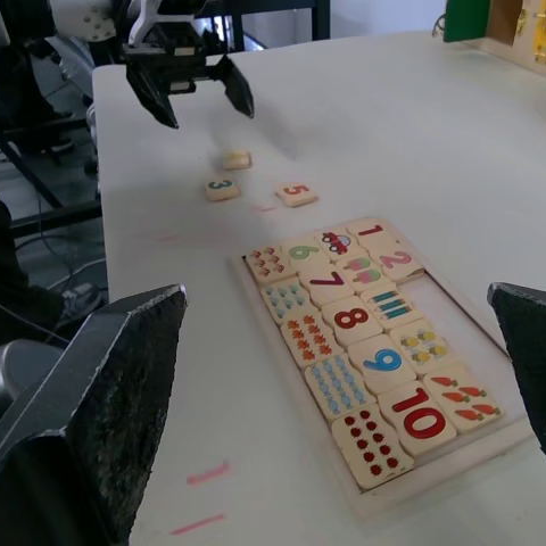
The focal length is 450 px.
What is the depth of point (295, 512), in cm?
19.4
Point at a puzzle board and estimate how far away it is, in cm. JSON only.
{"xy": [400, 341], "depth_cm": 25.9}
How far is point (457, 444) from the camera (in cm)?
21.1
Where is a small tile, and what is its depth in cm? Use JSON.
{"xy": [367, 443], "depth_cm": 21.3}
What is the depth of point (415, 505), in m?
0.19
